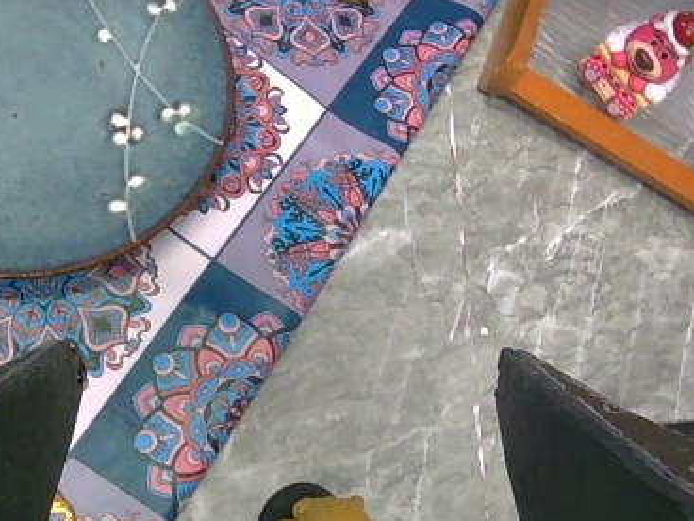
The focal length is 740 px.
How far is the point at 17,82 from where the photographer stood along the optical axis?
0.360 meters

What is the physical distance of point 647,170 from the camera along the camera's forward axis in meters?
0.478

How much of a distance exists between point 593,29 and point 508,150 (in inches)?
5.03

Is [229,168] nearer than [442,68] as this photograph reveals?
Yes

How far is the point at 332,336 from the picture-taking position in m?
0.393

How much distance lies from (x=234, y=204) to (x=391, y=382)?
12.7cm

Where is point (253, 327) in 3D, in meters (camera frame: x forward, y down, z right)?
(0.372, 0.034, -0.047)

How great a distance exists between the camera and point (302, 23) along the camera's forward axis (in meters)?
0.440

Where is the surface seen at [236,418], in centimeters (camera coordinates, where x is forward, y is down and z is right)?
(35.5, 7.6, -5.4)

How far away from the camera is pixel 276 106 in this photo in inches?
16.46

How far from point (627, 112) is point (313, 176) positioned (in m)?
0.206

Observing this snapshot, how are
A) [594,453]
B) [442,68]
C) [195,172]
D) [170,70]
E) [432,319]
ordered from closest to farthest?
[594,453], [195,172], [170,70], [432,319], [442,68]

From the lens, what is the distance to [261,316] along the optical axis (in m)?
0.376

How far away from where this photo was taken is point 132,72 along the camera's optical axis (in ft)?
1.254

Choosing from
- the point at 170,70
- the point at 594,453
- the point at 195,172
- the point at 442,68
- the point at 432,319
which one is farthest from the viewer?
the point at 442,68

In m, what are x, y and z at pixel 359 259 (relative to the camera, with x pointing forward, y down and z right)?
(0.412, 0.000, 0.006)

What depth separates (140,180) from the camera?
0.361m

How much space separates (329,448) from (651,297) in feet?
0.788

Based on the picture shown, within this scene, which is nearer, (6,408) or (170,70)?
(6,408)

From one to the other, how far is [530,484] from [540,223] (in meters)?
0.355

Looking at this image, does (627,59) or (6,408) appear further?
(627,59)

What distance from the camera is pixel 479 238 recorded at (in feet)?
1.458

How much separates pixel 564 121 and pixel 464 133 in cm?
6.2
